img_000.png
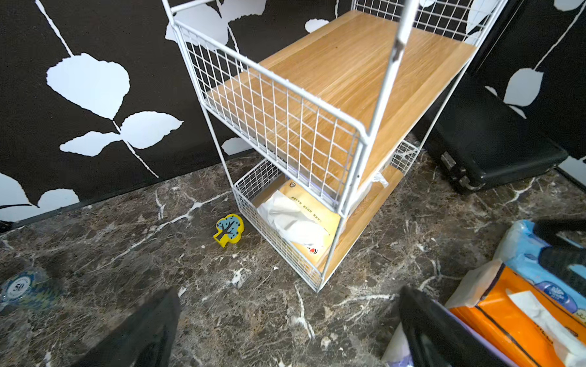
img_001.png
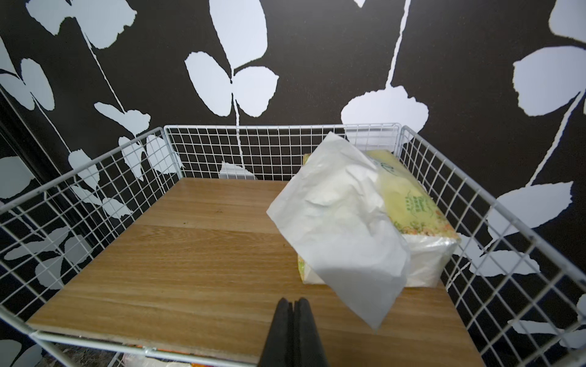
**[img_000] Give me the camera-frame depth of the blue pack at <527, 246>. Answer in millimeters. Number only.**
350

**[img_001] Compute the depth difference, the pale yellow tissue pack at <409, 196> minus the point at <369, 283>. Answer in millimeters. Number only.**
23

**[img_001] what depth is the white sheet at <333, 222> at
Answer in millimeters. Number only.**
125

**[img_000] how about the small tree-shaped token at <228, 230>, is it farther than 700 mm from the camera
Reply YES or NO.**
NO

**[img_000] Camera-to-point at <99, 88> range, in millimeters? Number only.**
335

